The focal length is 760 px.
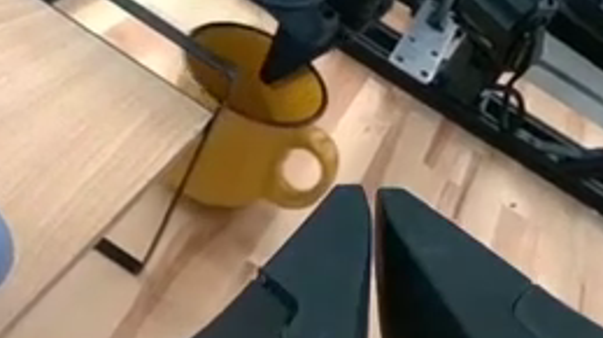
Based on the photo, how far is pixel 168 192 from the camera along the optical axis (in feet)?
1.921

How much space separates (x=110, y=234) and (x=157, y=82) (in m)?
0.156

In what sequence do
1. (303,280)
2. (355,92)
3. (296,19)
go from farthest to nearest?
(355,92) > (296,19) > (303,280)

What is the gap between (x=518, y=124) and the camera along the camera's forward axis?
2.747 ft

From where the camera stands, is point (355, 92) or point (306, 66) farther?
point (355, 92)

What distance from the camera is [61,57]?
0.411 metres

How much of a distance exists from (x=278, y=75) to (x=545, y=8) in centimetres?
35.2

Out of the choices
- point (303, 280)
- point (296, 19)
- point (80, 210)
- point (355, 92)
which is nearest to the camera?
point (303, 280)

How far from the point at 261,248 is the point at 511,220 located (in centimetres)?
28.6

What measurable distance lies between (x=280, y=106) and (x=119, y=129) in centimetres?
17.1

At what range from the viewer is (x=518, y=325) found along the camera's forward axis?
0.220ft

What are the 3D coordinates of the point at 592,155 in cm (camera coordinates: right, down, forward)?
(31.7, -1.6, 82.2)

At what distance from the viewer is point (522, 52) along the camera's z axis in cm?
77.6

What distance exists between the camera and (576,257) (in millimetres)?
758

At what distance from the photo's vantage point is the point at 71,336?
0.481 meters

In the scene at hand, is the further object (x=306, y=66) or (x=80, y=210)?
(x=306, y=66)

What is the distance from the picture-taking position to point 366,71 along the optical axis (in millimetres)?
828

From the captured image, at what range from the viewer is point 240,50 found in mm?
528

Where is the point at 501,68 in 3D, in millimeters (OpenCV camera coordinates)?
(214, -108, 799)

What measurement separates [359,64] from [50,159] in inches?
20.55

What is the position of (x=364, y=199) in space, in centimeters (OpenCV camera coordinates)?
(0.8, 0.4, 9.9)

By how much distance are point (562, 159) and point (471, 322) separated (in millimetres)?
803

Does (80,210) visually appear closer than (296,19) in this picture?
Yes
